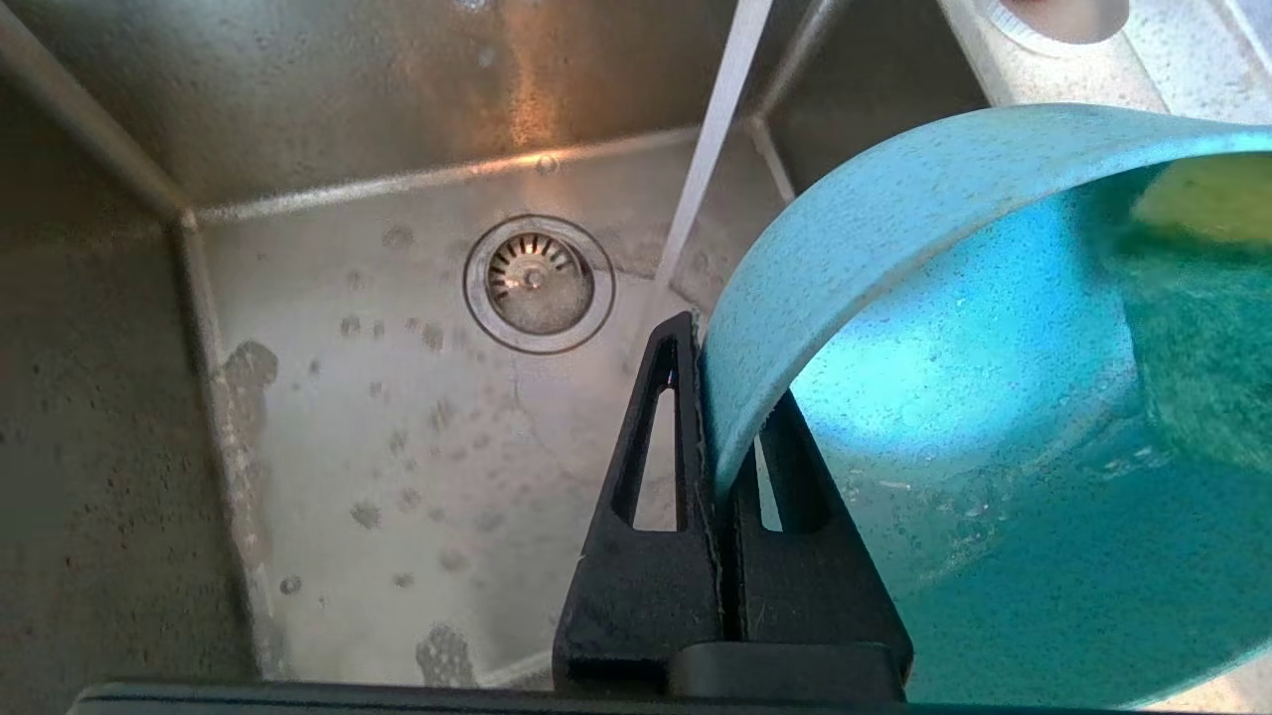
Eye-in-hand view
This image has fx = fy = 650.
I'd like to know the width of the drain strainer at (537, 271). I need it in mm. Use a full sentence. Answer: The span of the drain strainer at (537, 271) from edge to edge is 123 mm.
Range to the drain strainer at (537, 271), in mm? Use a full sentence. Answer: The drain strainer at (537, 271) is at a depth of 542 mm.
